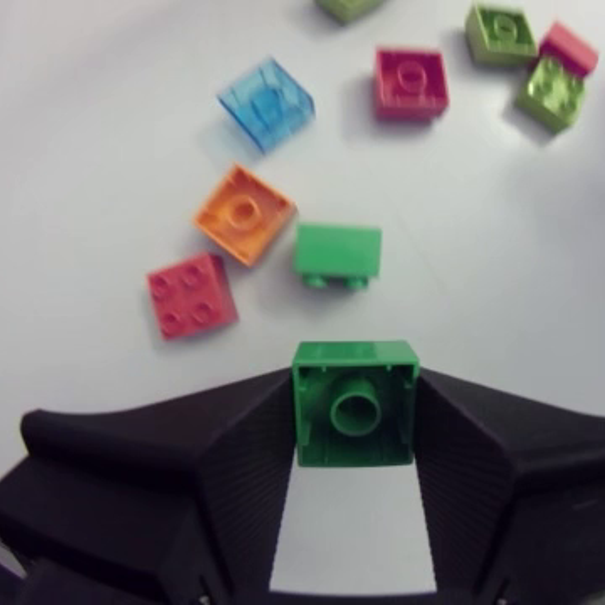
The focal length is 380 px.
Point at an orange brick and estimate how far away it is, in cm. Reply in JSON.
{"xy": [244, 212], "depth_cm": 15.3}
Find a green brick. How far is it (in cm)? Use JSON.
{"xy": [498, 31], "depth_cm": 16.1}
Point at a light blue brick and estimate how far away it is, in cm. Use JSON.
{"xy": [266, 101], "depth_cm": 15.2}
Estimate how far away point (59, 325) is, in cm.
16.3
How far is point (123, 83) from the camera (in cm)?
16.9
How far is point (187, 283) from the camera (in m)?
0.15
